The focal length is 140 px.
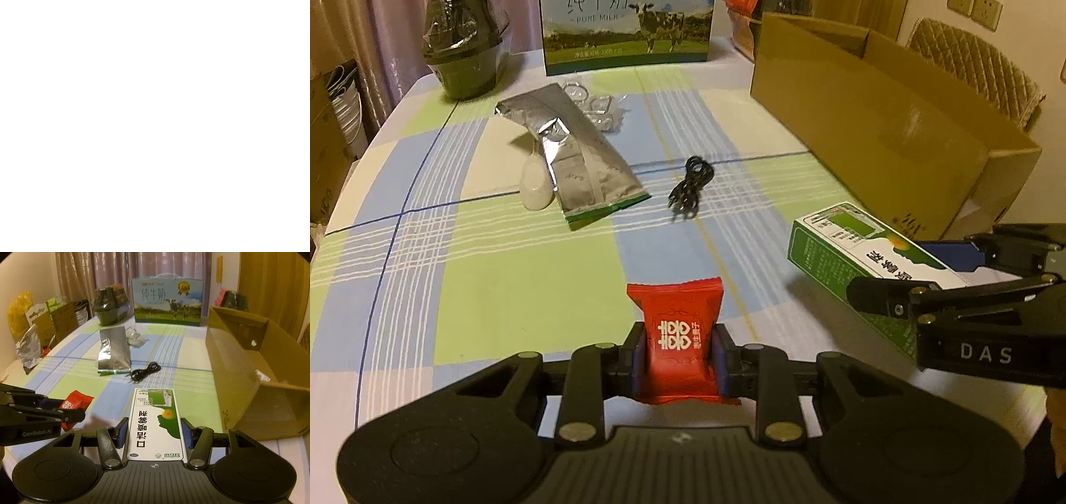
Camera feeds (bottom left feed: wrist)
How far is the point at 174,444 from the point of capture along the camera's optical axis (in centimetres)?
9.5

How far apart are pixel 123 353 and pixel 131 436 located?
0.267 metres

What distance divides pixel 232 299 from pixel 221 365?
33.0 cm

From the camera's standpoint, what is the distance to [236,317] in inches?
13.10

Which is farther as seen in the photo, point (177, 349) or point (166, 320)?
point (166, 320)

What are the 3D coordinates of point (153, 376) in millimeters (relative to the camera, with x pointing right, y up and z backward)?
(0, 20, -303)

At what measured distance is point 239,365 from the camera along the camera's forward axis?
0.166 m

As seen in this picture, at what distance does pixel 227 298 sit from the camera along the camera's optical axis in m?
0.396

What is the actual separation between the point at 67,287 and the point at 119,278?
762 mm

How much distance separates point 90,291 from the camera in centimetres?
127.0

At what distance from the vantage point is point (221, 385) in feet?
0.784

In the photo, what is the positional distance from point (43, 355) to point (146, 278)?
0.970 meters

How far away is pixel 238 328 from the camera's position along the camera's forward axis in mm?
354

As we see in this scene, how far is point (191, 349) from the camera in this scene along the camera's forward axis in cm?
38.4

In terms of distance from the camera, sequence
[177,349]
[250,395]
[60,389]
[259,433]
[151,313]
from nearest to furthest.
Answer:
[250,395]
[259,433]
[60,389]
[177,349]
[151,313]

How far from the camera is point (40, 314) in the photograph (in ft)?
3.291

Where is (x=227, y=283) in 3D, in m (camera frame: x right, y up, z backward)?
(0.440, 0.606, -0.616)

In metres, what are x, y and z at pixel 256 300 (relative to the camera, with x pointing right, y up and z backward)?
(0.514, 0.430, -0.496)

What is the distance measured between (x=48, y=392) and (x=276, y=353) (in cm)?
60.4

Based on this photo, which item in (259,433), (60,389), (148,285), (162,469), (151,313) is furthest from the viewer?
(151,313)

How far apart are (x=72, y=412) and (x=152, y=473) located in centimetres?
14.2

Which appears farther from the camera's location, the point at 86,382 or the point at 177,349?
the point at 177,349

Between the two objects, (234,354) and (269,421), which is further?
(234,354)
